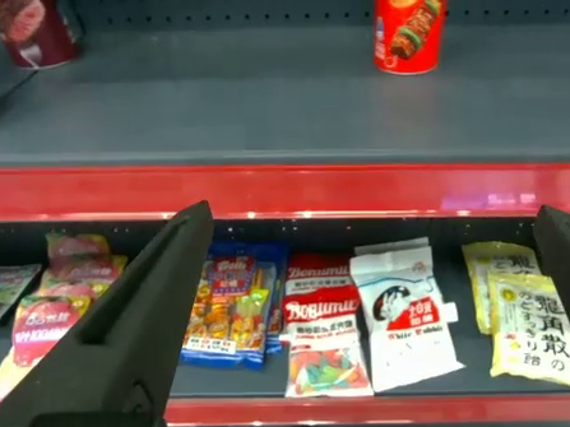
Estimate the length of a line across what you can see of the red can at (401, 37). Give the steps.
Real size ~ 6.3 cm
Edge pixels: (375, 37), (440, 37)
Apparent size = 440 - 375 = 65 px
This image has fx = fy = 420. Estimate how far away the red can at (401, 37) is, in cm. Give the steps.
Depth = focal length * real size / apparent size = 420 * 6.3 / 65 = 40.7 cm
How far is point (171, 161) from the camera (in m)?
0.31
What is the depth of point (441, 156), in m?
0.31
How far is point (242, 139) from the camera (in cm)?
33.3
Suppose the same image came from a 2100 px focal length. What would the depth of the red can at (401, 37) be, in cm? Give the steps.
Depth = focal length * real size / apparent size = 2100 * 6.3 / 65 = 203.5 cm
